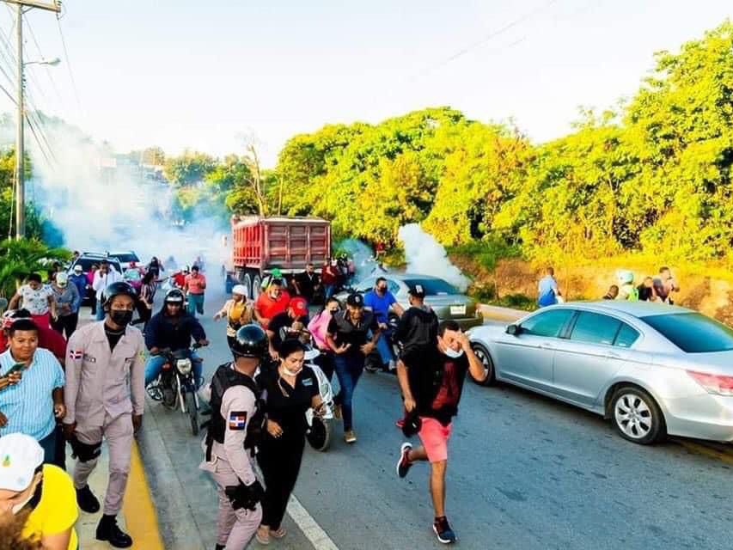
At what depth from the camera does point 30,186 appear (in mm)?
51980

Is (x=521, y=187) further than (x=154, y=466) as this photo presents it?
Yes

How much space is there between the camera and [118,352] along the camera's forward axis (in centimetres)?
391

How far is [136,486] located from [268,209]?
136ft

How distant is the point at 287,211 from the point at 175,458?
38.3 m

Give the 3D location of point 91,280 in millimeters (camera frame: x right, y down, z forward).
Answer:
(-7276, 146, 15293)

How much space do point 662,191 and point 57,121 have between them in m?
67.1

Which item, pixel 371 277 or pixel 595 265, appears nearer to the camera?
pixel 371 277

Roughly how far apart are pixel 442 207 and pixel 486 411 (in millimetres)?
17789

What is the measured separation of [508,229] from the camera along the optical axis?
69.8 feet

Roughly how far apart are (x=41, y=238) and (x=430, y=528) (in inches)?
1430

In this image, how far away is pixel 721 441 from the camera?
17.8ft

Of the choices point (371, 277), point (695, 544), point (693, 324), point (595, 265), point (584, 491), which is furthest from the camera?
point (595, 265)

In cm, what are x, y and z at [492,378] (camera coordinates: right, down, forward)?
(176, 144, 805)

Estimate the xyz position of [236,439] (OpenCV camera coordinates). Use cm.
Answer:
(-70, 89, 311)

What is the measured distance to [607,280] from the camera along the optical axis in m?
16.8

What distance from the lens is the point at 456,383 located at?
4.12 meters

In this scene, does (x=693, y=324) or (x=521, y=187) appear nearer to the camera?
(x=693, y=324)

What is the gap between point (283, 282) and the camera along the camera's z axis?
24.8ft

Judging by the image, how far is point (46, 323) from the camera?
16.1 ft

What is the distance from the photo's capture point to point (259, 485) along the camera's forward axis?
3.22 meters

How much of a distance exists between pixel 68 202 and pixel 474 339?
184ft

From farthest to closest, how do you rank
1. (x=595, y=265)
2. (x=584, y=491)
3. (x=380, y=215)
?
(x=380, y=215), (x=595, y=265), (x=584, y=491)
